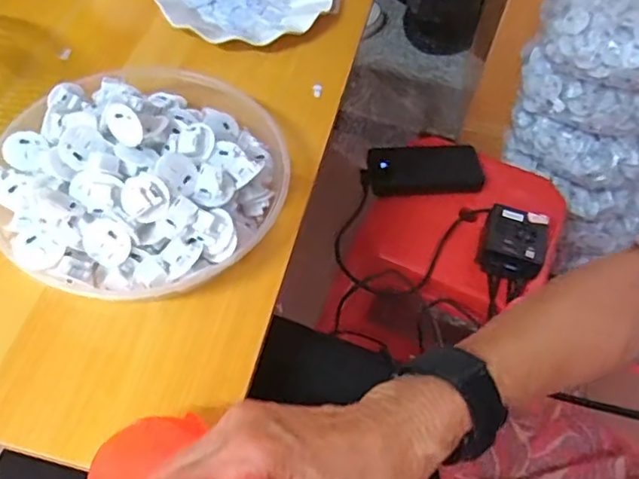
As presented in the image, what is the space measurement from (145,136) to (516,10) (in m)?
0.685

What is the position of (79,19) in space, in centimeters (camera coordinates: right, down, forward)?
(-28.2, -25.8, 69.4)

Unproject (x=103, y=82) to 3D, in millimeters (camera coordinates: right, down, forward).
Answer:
(-183, -133, 501)

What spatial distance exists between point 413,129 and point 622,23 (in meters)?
0.523

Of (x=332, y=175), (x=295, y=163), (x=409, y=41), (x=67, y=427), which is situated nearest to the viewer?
(x=67, y=427)

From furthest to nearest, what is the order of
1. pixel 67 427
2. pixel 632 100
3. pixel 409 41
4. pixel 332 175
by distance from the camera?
1. pixel 409 41
2. pixel 332 175
3. pixel 632 100
4. pixel 67 427

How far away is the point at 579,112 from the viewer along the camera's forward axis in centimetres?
80.3

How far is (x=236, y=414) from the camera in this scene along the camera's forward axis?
0.844 ft

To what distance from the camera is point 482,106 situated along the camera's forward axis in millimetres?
1049

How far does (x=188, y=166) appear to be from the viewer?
439 millimetres

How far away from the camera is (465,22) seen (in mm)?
1294

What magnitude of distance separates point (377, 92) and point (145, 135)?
0.852m

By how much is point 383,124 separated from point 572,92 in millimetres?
471

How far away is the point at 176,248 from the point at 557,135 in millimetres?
643

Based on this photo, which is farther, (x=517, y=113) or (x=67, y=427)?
(x=517, y=113)

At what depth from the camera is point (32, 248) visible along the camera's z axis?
0.407 m

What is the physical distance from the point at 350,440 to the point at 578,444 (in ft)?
0.848

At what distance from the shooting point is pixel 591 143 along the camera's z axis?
0.846 meters

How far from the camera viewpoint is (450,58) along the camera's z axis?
1.323 m

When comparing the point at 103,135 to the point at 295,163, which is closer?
the point at 103,135

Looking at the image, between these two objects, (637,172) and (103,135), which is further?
(637,172)

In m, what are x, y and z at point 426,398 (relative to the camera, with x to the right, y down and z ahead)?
(0.051, 0.076, 0.281)

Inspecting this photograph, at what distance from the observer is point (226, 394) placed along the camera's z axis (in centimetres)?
40.7
